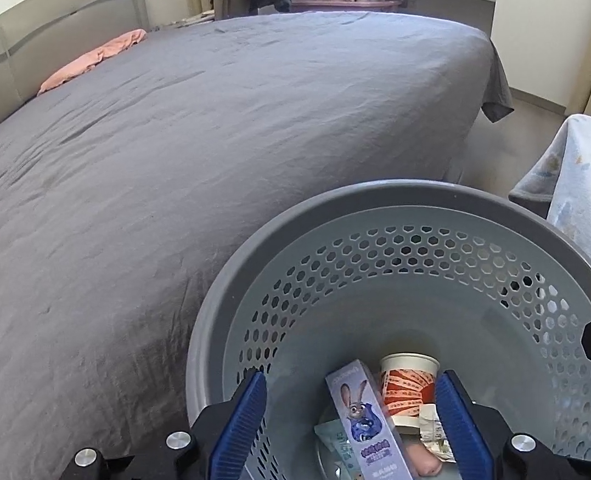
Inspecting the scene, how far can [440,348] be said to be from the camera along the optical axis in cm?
32.5

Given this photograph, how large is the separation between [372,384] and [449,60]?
59.6 cm

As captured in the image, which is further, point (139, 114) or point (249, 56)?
point (249, 56)

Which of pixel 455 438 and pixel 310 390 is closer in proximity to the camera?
pixel 455 438

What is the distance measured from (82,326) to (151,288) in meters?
0.054

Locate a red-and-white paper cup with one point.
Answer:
(406, 389)

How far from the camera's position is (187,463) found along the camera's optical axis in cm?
6.4

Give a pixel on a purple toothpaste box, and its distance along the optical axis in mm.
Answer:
[371, 436], 273 mm

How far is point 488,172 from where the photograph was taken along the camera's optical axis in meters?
1.071

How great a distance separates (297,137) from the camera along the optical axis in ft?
0.998

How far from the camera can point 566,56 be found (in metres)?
1.180

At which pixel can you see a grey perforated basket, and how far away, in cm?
[297, 230], 22.7 cm

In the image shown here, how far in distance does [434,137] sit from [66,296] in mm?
542

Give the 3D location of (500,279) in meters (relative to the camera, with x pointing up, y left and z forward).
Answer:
(-0.029, -0.167, 0.238)

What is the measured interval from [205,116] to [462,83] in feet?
1.769

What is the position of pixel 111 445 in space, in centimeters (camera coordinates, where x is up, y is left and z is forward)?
(-11.7, 12.0, 15.6)

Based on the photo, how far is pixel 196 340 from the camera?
16.3 centimetres

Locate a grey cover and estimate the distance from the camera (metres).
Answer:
(187, 131), 0.326 metres

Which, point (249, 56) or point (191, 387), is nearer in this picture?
point (191, 387)

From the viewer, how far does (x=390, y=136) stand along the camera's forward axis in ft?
1.234

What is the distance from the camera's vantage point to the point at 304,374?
0.291m
